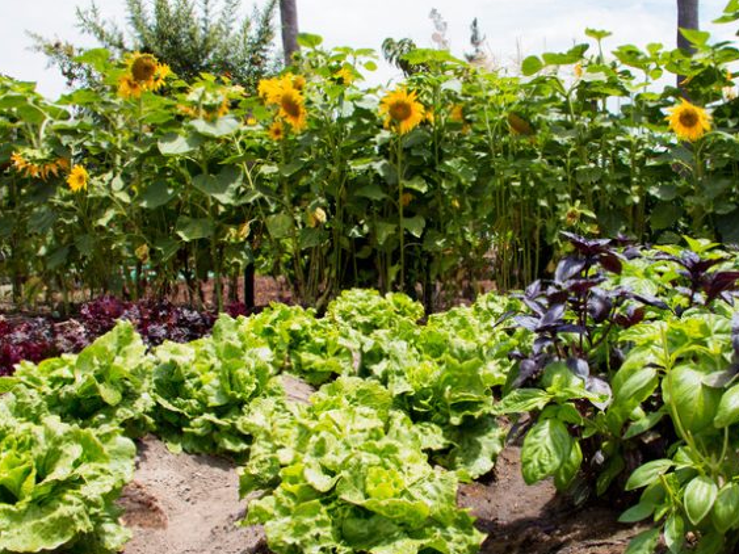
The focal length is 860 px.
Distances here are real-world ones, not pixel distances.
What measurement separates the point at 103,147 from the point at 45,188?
43cm

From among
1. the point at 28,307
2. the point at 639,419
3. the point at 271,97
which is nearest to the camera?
the point at 639,419

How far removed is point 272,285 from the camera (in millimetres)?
7902

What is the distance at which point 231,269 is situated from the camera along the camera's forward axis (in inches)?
209

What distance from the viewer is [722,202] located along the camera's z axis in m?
4.57

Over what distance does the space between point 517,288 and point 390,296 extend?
136 cm

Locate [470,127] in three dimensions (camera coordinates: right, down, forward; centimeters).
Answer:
(59, -87, 499)

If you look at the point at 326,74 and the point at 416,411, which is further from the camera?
the point at 326,74

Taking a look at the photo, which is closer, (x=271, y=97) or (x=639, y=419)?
(x=639, y=419)

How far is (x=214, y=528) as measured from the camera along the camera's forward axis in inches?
97.7

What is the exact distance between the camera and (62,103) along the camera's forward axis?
484cm

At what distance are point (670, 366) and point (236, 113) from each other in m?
3.44

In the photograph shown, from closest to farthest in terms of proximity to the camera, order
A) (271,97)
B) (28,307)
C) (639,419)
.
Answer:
(639,419)
(271,97)
(28,307)

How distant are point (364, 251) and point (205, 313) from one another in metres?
1.32

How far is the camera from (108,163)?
5.44 meters

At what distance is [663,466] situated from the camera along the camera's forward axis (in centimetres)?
166

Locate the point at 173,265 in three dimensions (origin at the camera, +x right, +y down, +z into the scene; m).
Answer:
(-1.21, -0.07, 5.39)

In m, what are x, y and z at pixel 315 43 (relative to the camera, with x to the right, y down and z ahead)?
(-0.30, -1.31, 4.83)

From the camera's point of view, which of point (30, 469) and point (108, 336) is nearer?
point (30, 469)

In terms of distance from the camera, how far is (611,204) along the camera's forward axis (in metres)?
4.96

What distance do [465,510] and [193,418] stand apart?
3.79ft

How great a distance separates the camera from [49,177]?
5137 mm

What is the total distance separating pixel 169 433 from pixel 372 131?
98.8 inches
